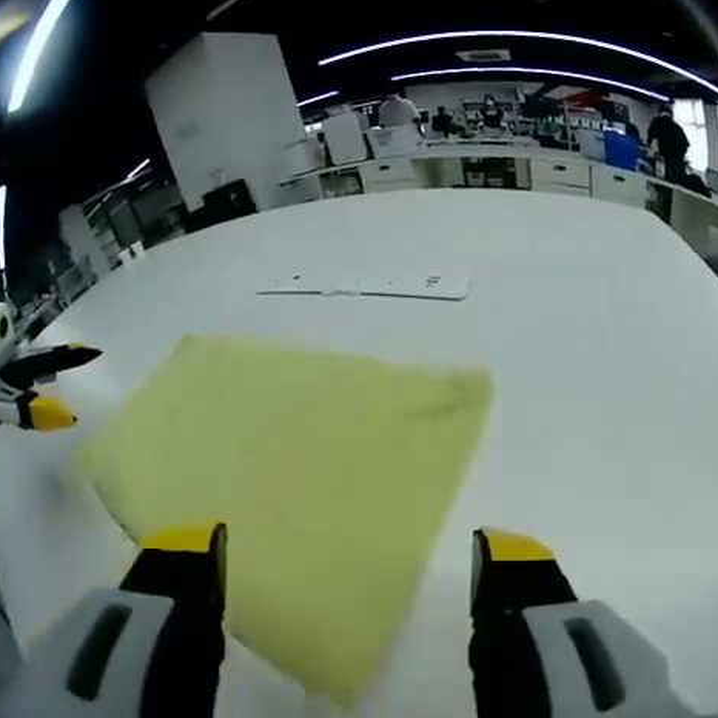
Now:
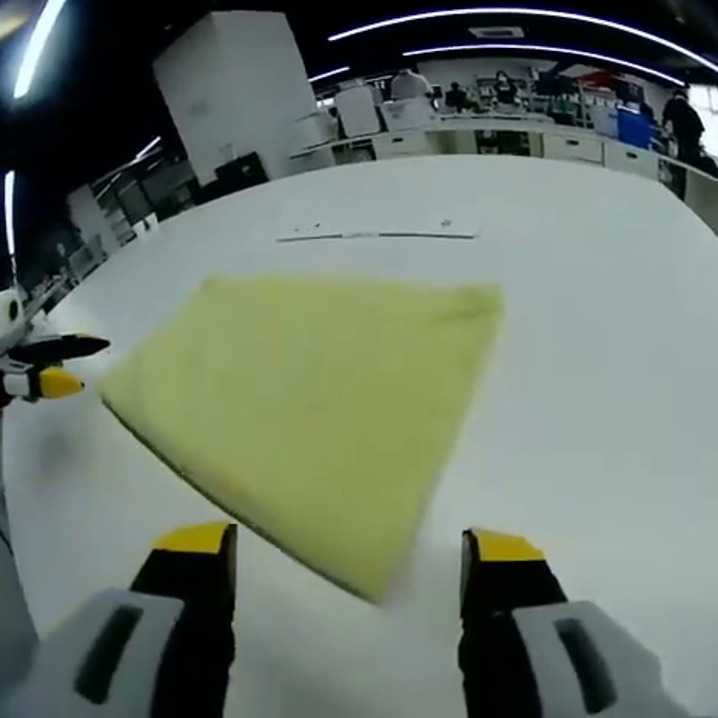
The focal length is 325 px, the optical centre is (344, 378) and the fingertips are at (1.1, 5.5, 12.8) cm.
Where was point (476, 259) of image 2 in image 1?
[465, 329]
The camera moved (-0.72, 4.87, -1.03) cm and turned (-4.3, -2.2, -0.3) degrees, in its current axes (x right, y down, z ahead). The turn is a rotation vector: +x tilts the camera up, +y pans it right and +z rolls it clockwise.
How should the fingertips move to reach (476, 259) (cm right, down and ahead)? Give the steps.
Match in image 1: (465, 329)
Lens distortion: too large to triangulate
Depth ≈ 28.3 cm
Right of the camera ≈ 12.9 cm
Down from the camera ≈ -11.6 cm
Offset = (right, down, depth) − fingertips = (12.9, -11.6, 28.3) − (1.1, 5.5, 12.8) = (11.8, -17.1, 15.5) cm
Is that point where the fingertips would close? no
